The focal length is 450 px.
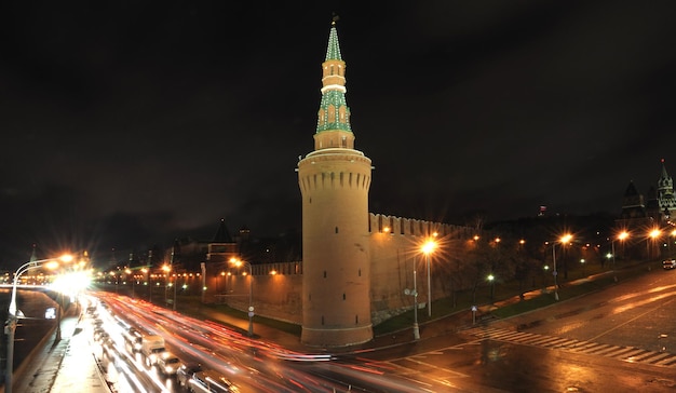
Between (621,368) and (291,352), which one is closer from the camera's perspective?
(621,368)

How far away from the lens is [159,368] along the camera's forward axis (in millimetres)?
30703

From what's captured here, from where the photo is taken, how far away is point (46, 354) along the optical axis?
44.1 metres

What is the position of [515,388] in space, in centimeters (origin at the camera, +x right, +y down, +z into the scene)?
(994, 1072, 2534)

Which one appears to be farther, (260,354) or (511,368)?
(260,354)

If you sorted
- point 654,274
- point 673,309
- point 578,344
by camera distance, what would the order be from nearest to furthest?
point 578,344 < point 673,309 < point 654,274

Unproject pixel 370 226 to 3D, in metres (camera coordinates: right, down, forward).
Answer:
(3.60, 3.25, 49.50)

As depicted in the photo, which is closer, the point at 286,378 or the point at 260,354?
the point at 286,378

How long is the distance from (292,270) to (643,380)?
37731 mm

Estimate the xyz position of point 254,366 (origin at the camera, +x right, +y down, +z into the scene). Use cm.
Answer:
(-597, 1213, 3231)

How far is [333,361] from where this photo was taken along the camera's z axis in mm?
35219

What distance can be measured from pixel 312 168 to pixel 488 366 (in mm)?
24820

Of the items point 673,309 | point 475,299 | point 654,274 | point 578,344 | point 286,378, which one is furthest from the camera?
point 654,274

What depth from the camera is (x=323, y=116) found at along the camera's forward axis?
48.8 metres

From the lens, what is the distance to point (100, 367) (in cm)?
3478

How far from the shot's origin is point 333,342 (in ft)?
139

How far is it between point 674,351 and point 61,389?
42112mm

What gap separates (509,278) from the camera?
6694 cm

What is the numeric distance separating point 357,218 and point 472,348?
16.3m

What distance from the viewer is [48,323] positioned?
2977 inches

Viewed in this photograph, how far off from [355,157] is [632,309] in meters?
32.9

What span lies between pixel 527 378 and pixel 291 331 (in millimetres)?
28939

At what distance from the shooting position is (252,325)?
52.5m
